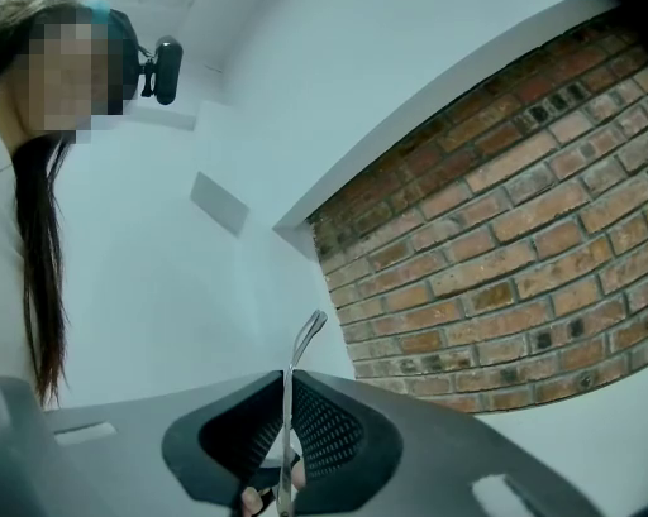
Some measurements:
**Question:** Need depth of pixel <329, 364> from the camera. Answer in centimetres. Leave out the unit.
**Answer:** 53.3

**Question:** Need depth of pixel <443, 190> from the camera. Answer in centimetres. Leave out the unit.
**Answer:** 42.6

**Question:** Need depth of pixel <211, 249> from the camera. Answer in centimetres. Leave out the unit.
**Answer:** 55.0

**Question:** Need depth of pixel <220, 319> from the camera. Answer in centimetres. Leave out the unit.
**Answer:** 47.4

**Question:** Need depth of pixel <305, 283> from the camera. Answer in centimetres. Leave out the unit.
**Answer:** 61.3

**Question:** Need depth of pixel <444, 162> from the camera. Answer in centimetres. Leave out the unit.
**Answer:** 42.1

